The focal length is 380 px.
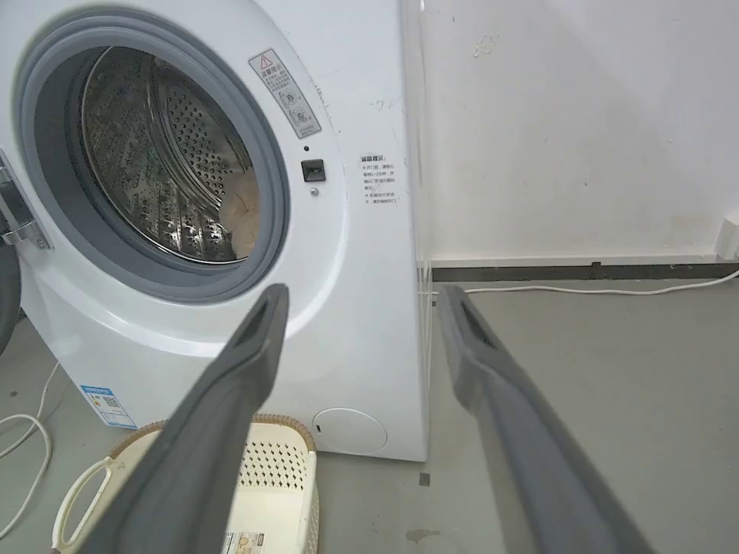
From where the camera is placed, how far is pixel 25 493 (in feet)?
2.025

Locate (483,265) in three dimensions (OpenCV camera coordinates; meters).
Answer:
(0.286, -0.032, 0.970)

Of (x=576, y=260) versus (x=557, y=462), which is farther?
(x=576, y=260)

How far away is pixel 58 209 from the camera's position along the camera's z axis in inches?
17.91

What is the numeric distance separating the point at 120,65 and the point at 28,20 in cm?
13.9

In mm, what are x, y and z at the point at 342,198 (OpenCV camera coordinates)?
(-29, -80, 382)

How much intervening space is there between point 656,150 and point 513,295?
1.373 feet

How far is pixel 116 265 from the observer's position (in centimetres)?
49.4

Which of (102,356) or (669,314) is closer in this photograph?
(102,356)

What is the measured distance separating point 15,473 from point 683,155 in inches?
57.32

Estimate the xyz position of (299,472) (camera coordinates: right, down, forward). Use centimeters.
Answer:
(-10.6, 29.3, 55.8)

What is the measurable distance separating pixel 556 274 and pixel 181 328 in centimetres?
84.7

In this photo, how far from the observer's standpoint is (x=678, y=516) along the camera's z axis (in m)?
0.503

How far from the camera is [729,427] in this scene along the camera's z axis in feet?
1.955

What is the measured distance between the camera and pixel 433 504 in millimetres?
554

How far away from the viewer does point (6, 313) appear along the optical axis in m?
0.468

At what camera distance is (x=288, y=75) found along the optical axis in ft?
1.081

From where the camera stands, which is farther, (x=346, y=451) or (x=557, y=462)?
(x=346, y=451)

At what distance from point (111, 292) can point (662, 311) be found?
41.52 inches

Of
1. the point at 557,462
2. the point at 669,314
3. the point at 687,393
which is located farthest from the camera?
the point at 669,314

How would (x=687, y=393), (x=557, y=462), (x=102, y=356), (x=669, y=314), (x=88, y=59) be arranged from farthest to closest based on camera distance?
1. (x=669, y=314)
2. (x=687, y=393)
3. (x=102, y=356)
4. (x=88, y=59)
5. (x=557, y=462)

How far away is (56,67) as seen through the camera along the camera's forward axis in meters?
0.360

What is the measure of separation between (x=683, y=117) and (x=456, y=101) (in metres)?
0.441
